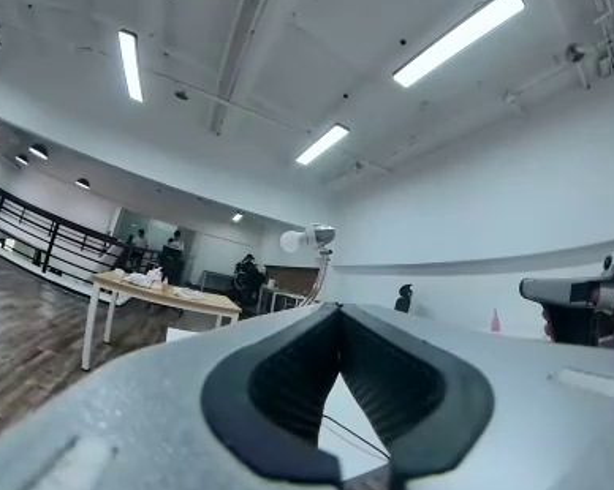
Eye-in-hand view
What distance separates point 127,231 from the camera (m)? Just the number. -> 5.010
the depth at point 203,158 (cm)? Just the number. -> 392.9
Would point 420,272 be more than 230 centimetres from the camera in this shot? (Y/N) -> Y.
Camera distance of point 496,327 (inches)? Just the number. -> 69.8
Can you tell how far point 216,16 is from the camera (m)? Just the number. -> 1.799
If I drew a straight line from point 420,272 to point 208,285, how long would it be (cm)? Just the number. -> 463.3
